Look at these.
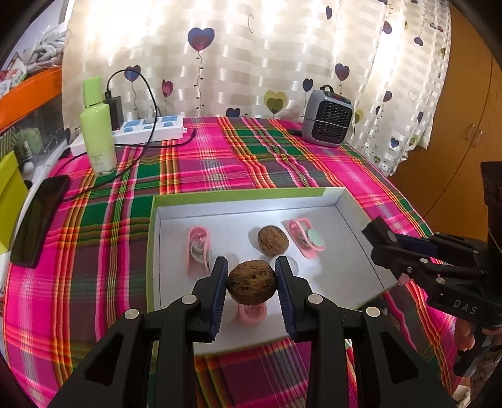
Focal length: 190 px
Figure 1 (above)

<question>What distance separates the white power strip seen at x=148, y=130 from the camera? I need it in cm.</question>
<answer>Roughly 30.0 cm.</answer>
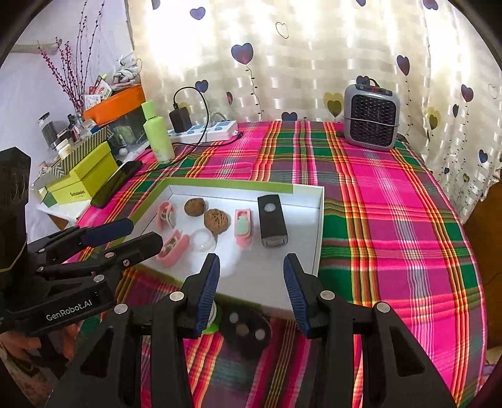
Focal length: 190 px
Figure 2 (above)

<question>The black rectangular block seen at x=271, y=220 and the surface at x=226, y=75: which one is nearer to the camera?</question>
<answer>The black rectangular block seen at x=271, y=220.</answer>
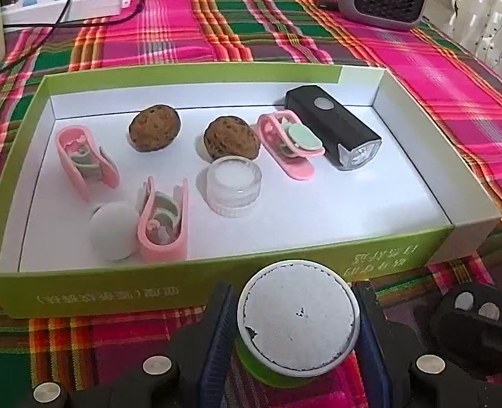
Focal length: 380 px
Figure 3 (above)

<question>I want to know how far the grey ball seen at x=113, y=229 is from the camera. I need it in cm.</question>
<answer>Roughly 15.4 cm.</answer>
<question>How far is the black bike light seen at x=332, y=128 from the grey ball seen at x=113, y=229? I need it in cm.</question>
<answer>Roughly 13.5 cm.</answer>
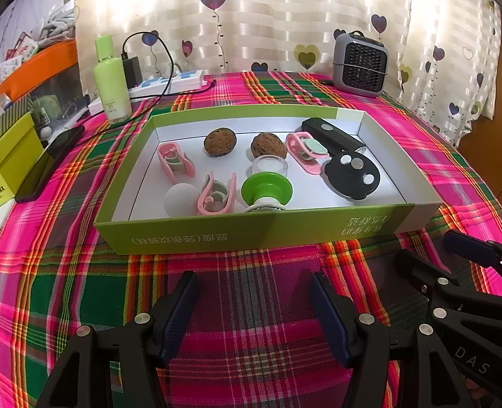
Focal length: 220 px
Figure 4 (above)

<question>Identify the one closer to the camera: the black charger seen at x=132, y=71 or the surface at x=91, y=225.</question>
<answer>The surface at x=91, y=225.</answer>
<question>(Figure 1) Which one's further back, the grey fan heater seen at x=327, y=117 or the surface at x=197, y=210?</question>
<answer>The grey fan heater seen at x=327, y=117.</answer>
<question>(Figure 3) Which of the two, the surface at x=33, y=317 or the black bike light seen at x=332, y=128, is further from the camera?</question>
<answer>The black bike light seen at x=332, y=128.</answer>
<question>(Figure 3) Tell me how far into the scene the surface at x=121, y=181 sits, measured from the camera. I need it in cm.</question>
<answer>Roughly 19.8 cm.</answer>
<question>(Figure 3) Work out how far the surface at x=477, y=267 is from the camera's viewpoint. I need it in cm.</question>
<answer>Roughly 18.3 cm.</answer>
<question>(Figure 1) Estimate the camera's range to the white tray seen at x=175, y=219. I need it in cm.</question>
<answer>Roughly 20.2 cm.</answer>
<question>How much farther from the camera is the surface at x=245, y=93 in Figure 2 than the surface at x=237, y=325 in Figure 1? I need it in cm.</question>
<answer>34.6 cm.</answer>
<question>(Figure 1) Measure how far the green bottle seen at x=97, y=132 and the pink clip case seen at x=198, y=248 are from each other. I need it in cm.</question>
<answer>Roughly 21.9 cm.</answer>
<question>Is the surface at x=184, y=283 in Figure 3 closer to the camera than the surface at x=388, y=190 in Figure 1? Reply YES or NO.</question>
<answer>YES.</answer>
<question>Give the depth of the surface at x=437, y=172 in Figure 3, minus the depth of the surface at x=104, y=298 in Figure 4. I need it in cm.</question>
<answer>10.3 cm.</answer>
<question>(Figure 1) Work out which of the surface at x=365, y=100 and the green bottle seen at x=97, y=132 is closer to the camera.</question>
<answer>The green bottle seen at x=97, y=132.</answer>
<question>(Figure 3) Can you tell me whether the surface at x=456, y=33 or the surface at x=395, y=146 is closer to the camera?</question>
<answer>The surface at x=395, y=146.</answer>
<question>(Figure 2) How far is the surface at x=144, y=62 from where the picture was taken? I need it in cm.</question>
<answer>Roughly 41.2 cm.</answer>
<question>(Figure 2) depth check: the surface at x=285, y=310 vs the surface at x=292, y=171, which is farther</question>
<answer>The surface at x=292, y=171.</answer>
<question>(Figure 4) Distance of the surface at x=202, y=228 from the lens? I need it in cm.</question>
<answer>Roughly 11.2 cm.</answer>
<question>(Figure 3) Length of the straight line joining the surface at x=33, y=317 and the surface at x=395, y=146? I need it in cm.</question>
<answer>Roughly 23.8 cm.</answer>
